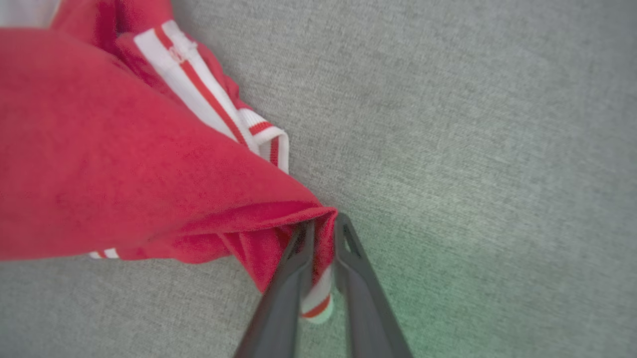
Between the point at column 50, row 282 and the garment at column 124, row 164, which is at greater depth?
the point at column 50, row 282
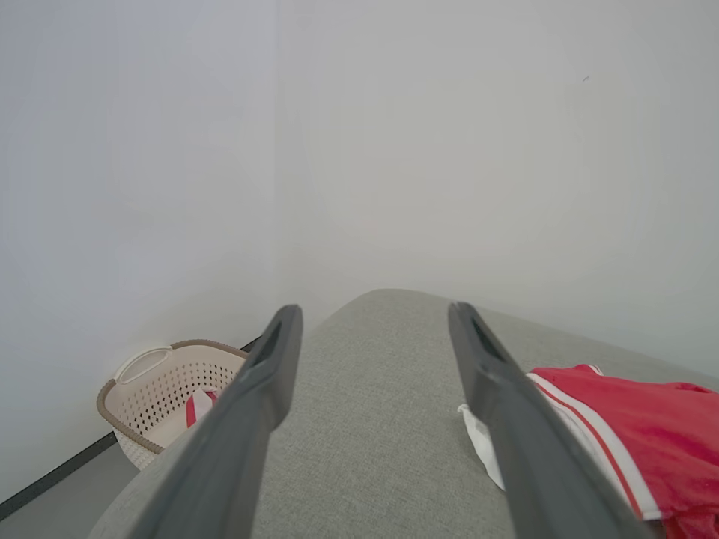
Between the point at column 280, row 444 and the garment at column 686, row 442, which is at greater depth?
the point at column 280, row 444
